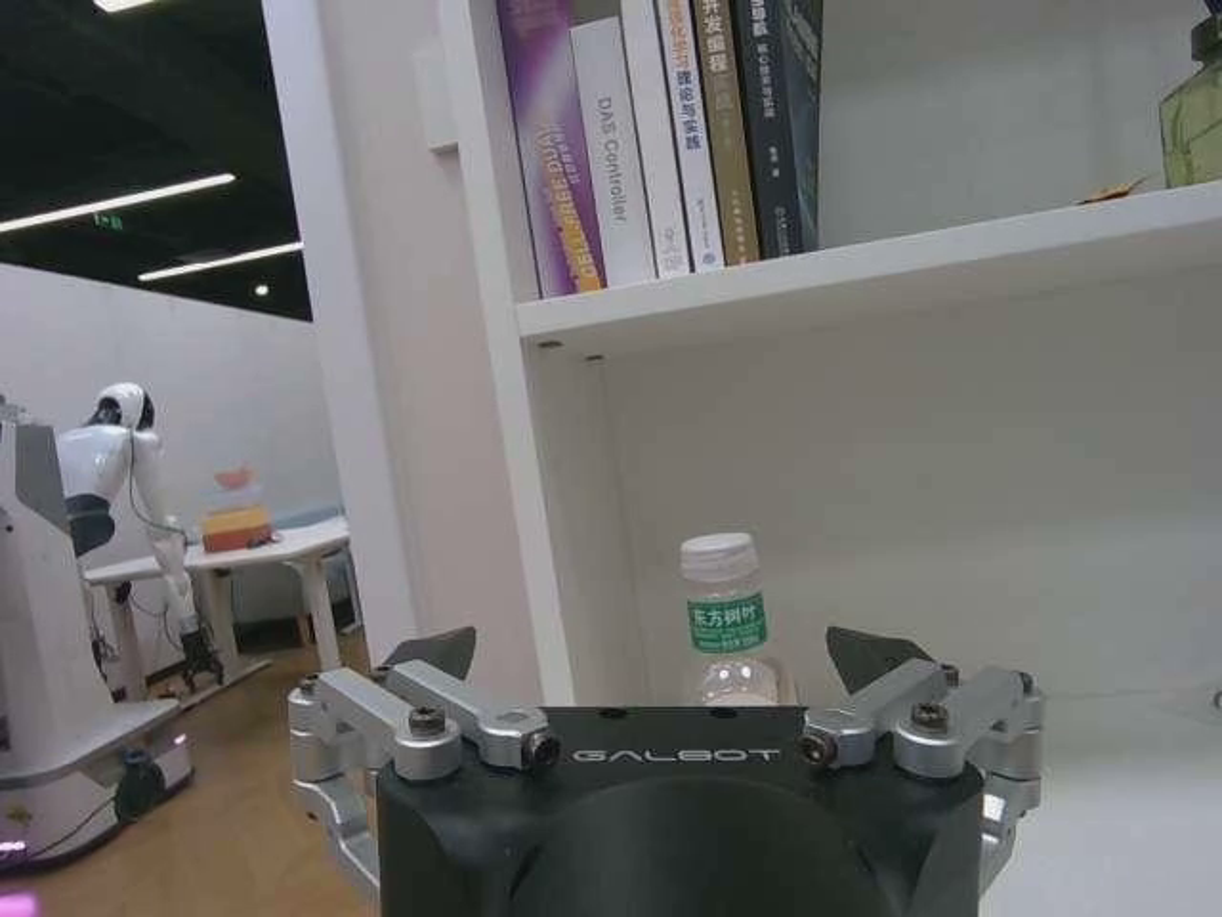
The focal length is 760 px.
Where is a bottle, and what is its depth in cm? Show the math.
Position in the image: (728, 619)
Endpoints: (690, 625), (764, 616)
Span in the image = sqrt((764 - 690)**2 + (625 - 616)**2) = 75 px
Real span ~ 3.9 cm
Distance from the camera = focal length * real span / span in the image = 760 * 3.9 / 75 = 39.5 cm
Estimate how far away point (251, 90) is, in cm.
483.6
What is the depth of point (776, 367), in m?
0.626
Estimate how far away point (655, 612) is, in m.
0.662
